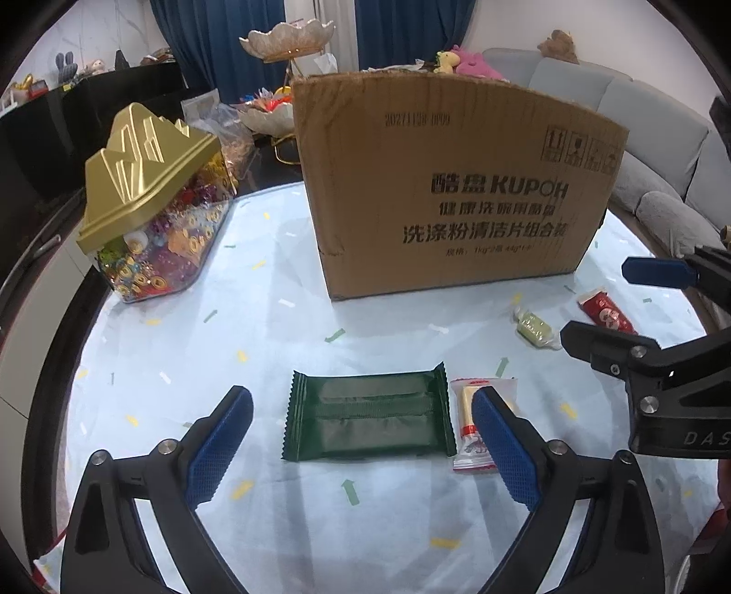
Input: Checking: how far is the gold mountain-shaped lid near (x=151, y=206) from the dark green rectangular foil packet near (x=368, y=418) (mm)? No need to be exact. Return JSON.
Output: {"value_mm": 227}
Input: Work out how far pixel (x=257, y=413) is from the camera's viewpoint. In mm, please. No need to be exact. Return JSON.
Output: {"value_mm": 155}
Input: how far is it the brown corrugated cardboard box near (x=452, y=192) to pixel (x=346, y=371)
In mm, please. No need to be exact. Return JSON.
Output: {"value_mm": 125}
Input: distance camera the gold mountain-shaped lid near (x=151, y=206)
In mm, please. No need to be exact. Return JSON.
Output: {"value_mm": 169}
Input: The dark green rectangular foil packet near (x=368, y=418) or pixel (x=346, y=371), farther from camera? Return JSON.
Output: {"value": "pixel (x=346, y=371)"}
